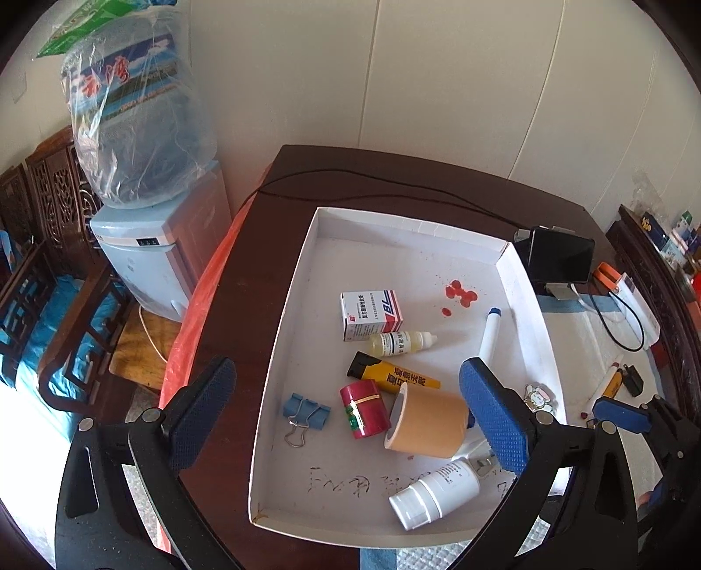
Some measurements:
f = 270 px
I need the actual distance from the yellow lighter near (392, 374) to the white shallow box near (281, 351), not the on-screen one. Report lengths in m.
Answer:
0.09 m
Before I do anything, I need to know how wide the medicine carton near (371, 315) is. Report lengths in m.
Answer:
0.05 m
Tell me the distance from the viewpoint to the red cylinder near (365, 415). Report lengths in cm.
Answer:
17 cm
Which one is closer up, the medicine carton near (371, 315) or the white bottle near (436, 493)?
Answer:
The white bottle
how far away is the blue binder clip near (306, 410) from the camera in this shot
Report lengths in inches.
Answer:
7 in
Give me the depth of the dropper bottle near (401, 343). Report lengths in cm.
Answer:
22 cm
